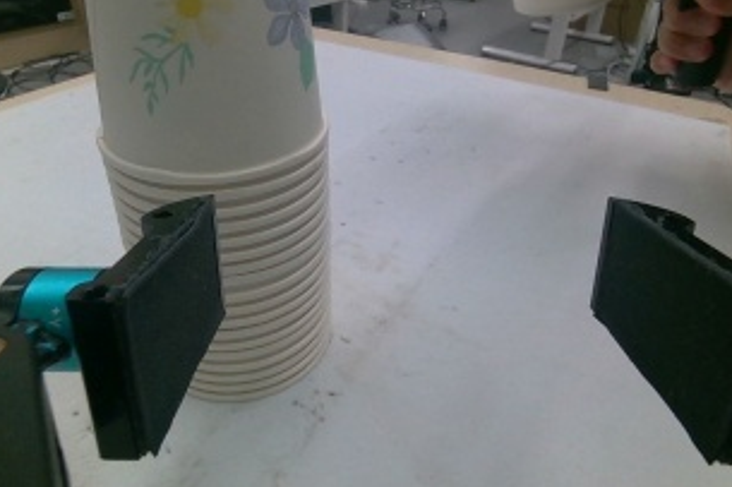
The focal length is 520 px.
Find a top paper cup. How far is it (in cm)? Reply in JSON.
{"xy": [202, 32], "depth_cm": 12.5}
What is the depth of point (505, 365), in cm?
21.2
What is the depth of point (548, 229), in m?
0.296
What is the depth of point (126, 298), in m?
0.069
